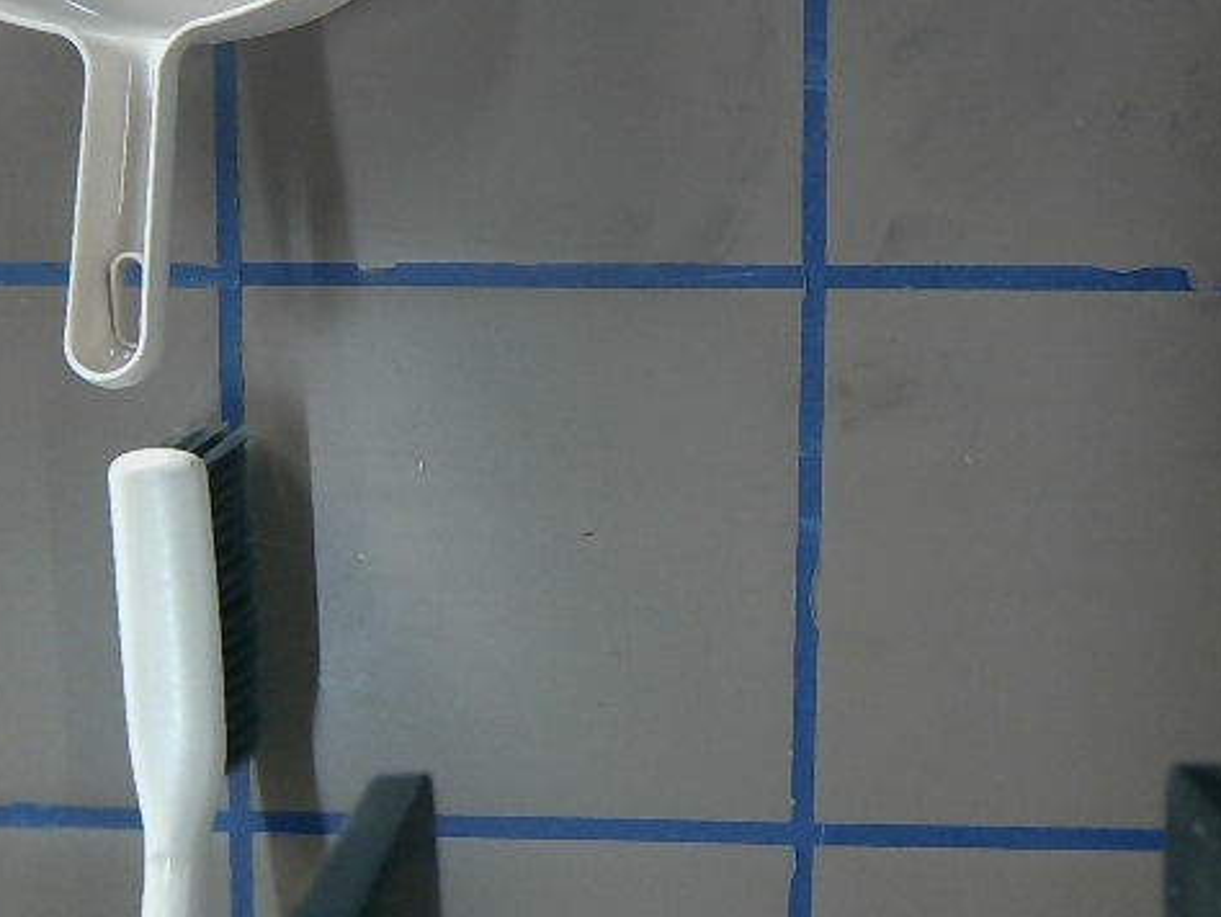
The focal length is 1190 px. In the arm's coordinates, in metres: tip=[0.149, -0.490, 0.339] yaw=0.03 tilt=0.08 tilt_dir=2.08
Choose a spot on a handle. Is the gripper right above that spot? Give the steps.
Handle: at (130, 78)
Going straight down, the gripper lands at: (769, 483)
Error right in the image ≈ -0.229 m
Error up in the image ≈ 0.160 m
Image right, in the arm's axes = (cos(yaw), sin(yaw)) = (cos(0.03), sin(0.03)) = (1.000, 0.030)
Image up, in the arm's axes = (-sin(yaw), cos(yaw)) = (-0.030, 1.000)
Move = error right × image right + error up × image up = -0.229 × (1.000, 0.030) + 0.160 × (-0.030, 1.000) = (-0.234, 0.153) m
Target = tip + move = (0.149, -0.490) + (-0.234, 0.153) = (-0.085, -0.337) m
Distance to move = √((-0.234)² + 0.153²) = 0.280 m
Lined up (within 0.02 m)? 0.280 ≥ 0.02, so no
